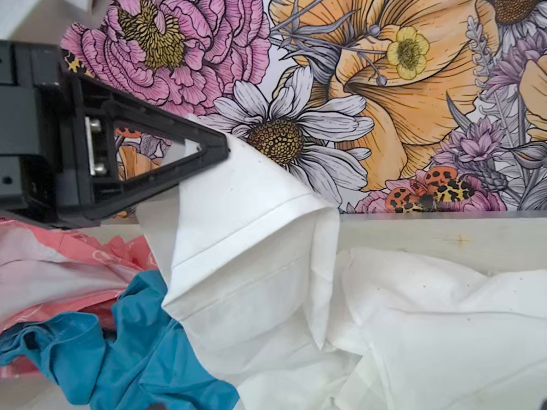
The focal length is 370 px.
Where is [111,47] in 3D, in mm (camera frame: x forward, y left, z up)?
(633, 236, 226)

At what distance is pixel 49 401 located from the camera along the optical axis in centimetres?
50.3

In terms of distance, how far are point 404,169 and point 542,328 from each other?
0.382 meters

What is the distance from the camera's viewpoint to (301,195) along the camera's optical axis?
9.07 inches

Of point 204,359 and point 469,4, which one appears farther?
point 469,4

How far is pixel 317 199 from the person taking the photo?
0.766 feet

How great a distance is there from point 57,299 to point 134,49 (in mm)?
356

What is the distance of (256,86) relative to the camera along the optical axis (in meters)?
0.592

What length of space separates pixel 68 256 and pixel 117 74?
0.301 meters

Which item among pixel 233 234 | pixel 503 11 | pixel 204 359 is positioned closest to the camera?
pixel 233 234

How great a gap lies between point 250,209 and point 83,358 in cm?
30.4

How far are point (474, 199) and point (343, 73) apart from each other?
11.96 inches

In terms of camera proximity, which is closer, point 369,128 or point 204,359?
point 204,359

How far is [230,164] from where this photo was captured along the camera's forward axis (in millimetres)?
238

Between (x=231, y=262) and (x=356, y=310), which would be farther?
(x=356, y=310)

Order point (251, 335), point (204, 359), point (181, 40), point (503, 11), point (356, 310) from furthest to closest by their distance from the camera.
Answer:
1. point (181, 40)
2. point (503, 11)
3. point (356, 310)
4. point (204, 359)
5. point (251, 335)

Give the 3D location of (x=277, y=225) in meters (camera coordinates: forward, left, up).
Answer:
(0.222, -0.005, -0.012)

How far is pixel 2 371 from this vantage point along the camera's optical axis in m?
0.472

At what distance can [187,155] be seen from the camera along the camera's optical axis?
9.17 inches

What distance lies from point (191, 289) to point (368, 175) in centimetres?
44.7

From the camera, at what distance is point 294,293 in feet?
0.879

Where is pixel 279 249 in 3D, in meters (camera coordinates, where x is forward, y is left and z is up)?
(0.245, -0.006, -0.028)

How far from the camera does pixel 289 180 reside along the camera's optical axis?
0.236 metres
